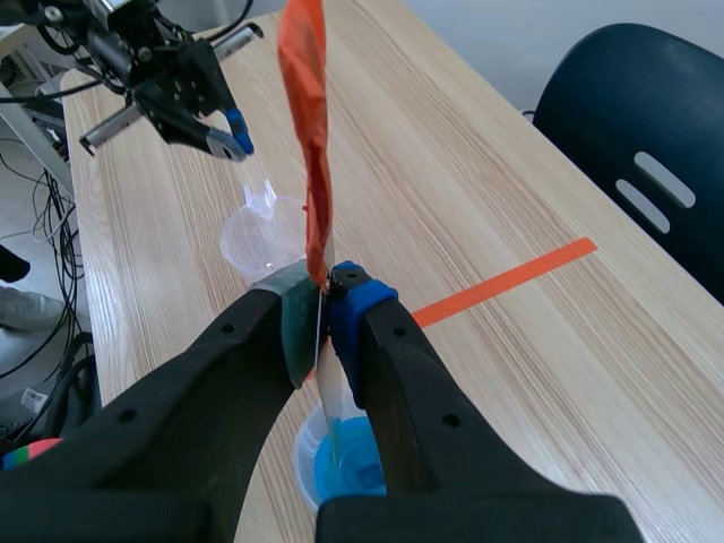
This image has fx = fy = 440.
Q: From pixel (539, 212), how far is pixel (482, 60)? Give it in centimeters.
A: 73.3 centimeters
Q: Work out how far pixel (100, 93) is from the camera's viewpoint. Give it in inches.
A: 27.5 inches from the camera.
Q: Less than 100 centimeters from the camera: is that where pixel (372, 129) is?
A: yes
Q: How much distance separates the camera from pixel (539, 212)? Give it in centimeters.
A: 52.6 centimeters, roughly.
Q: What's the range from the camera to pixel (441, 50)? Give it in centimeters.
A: Estimated at 71.6 centimeters.
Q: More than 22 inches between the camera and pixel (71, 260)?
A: yes
